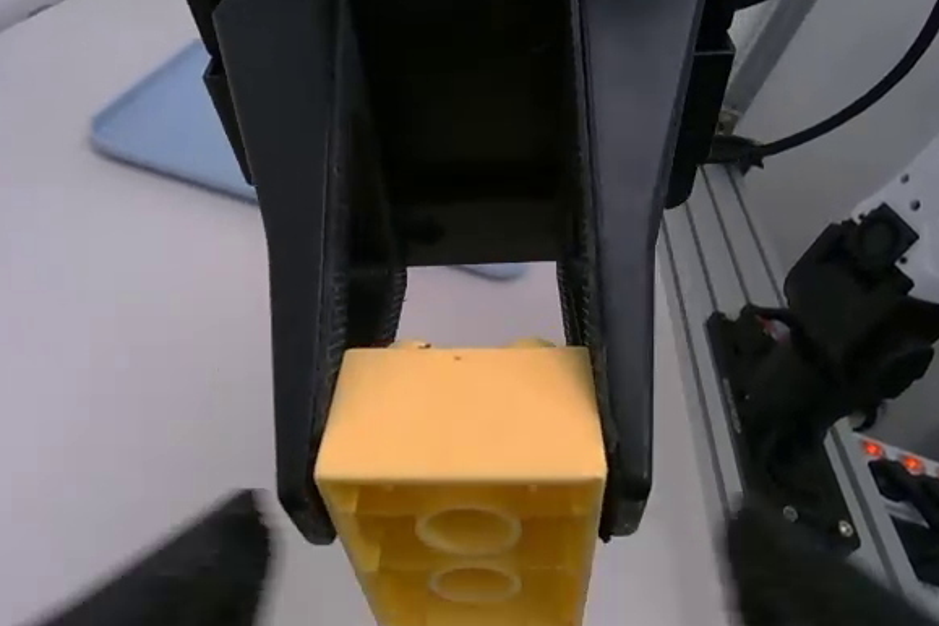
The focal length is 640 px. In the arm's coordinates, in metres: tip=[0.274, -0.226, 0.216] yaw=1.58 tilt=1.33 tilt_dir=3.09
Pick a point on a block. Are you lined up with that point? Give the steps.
Block: at (471, 417)
Where the gripper would land if lowered vertically: (495, 526)
Offset right in the picture ≈ -0.010 m
Offset up in the picture ≈ -0.005 m (as if seen from straight overhead; perspective puts the point's pixel above the landing spot)
Picture right, in the arm's axes = (cos(yaw), sin(yaw)) = (cos(1.58), sin(1.58)) = (-0.009, 1.000)
Picture up, in the arm's axes = (-sin(yaw), cos(yaw)) = (-1.000, -0.009)
Move = offset right * picture right + offset up * picture up = -0.010 * (-0.009, 1.000) + (-0.005) * (-1.000, -0.009) = (0.005, -0.010) m
New position = tip + move = (0.274, -0.226) + (0.005, -0.010) = (0.279, -0.236) m
Length of the move = sqrt(0.005^2 + (-0.010)^2) = 0.011 m
Lined up (within 0.02 m)? 0.011 < 0.02, so yes
